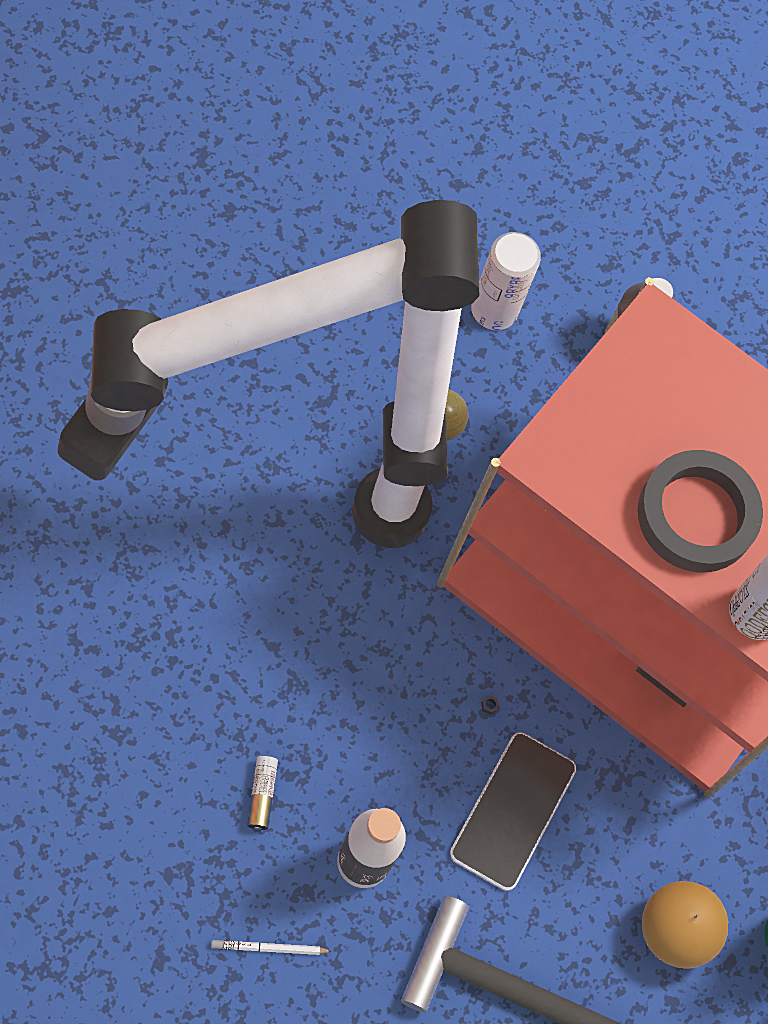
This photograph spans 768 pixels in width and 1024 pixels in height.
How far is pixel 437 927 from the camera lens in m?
2.016

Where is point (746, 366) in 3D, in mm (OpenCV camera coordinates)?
(337, -135, 1933)

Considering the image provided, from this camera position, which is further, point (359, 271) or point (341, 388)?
point (341, 388)

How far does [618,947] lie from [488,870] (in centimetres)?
14.9

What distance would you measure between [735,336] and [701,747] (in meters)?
0.485

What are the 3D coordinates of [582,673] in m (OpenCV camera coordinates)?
(0.204, 0.166, 2.137)

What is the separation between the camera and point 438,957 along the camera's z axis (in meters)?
2.003

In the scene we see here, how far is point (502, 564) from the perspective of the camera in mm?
2169

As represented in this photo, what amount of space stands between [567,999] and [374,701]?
0.352 meters

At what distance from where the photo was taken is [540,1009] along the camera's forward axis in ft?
6.569

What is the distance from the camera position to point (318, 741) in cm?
209.3

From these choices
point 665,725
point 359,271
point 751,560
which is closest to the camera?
point 359,271

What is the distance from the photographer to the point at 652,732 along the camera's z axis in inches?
83.58

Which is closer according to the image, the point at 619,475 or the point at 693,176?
the point at 619,475

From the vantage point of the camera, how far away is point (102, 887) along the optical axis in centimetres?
201.3

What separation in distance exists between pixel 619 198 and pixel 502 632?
546 millimetres

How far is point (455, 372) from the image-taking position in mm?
2263
